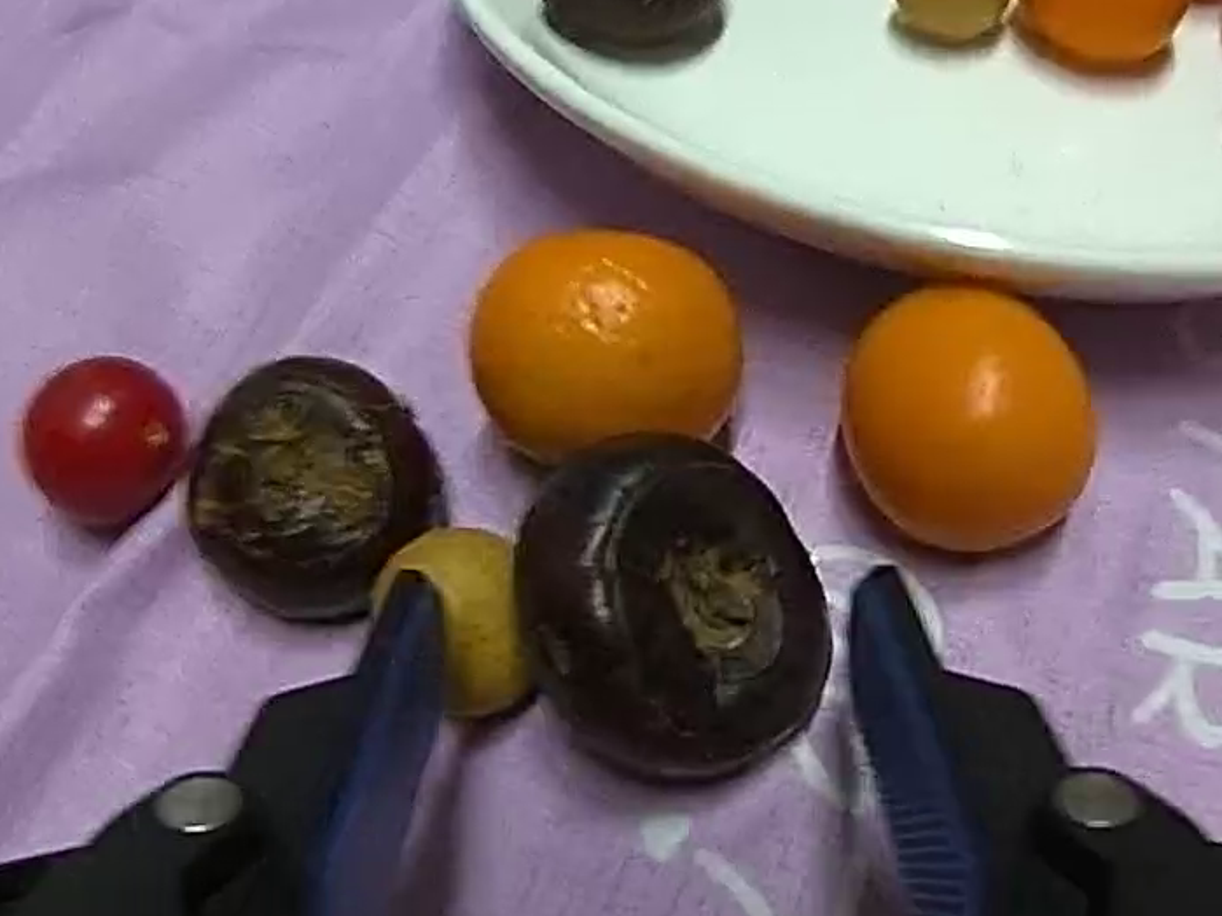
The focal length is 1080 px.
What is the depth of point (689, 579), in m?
0.127
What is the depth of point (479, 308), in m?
0.156
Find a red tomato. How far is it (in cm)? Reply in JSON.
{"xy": [100, 441], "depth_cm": 15.6}
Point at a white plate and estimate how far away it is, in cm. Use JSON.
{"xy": [993, 165], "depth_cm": 19.4}
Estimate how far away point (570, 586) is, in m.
0.124
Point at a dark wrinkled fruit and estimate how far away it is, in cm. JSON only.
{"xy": [663, 584], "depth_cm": 12.5}
